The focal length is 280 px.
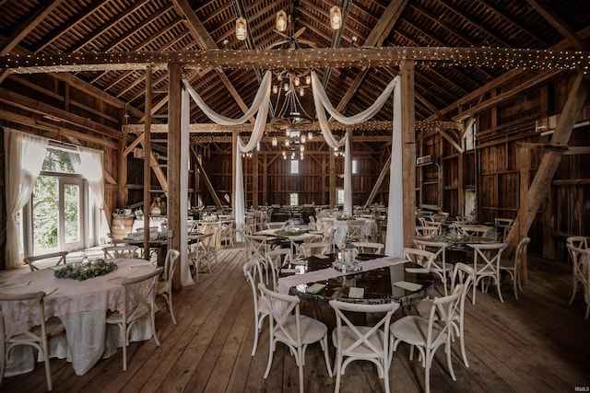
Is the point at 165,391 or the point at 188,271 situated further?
the point at 188,271

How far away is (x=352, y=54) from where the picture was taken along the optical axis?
4.64 metres

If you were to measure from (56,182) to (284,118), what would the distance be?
21.1 feet

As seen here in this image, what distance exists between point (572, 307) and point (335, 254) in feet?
11.0

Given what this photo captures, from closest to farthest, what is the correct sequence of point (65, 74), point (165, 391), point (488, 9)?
point (165, 391) → point (488, 9) → point (65, 74)

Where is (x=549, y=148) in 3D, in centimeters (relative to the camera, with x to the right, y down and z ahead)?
(439, -82, 484)

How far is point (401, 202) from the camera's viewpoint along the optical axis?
4555mm

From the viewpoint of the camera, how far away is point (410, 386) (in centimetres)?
236

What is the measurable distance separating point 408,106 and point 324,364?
3.95 m

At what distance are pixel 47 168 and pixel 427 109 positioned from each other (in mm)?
12595

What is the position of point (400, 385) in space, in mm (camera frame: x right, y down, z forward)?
(892, 1597, 2377)

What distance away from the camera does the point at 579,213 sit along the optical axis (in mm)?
5855

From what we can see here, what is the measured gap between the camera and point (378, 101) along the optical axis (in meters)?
4.87

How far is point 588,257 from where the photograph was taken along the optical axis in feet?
11.5

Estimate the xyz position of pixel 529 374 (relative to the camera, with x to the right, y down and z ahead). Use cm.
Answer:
(210, 159, 252)

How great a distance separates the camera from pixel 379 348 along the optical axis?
7.19 ft

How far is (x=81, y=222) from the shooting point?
334 inches

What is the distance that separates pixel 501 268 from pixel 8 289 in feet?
20.0

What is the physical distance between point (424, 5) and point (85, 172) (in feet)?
33.3

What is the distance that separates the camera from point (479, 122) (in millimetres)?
8797

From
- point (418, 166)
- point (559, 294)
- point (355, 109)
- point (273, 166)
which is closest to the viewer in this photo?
point (559, 294)

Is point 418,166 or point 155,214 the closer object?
point 155,214

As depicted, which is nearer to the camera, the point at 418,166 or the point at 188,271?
the point at 188,271
